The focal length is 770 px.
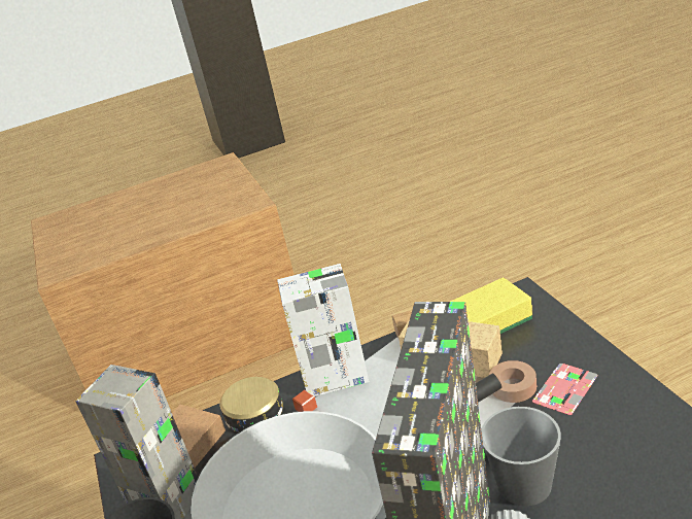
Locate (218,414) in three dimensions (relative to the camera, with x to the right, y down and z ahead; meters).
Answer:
(-0.183, 0.224, 1.105)

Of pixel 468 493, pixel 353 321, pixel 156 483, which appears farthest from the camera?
pixel 353 321

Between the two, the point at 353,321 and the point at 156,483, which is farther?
the point at 353,321

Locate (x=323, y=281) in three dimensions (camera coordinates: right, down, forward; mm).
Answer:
(-30, 30, 1035)

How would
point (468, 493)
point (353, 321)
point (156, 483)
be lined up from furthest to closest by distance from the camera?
1. point (353, 321)
2. point (156, 483)
3. point (468, 493)

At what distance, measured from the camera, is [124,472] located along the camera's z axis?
0.910m

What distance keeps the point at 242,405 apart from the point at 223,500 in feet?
0.475

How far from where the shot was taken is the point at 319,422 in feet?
3.291

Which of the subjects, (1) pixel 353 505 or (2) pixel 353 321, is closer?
(1) pixel 353 505

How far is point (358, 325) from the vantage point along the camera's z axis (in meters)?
2.508

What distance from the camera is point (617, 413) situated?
38.30 inches

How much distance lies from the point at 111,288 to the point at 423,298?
1.013 m

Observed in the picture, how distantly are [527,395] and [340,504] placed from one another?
0.942ft

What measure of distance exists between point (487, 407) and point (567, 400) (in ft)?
0.339

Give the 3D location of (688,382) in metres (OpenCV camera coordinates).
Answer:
(0.903, 0.325, 2.043)

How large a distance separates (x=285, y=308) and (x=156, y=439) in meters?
0.237

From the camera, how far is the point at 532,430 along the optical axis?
901 millimetres

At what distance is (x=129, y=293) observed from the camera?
7.123 feet

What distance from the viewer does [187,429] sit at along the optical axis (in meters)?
1.043

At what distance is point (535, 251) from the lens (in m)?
2.682

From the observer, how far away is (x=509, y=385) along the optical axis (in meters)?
1.020

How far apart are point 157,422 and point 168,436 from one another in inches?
1.20
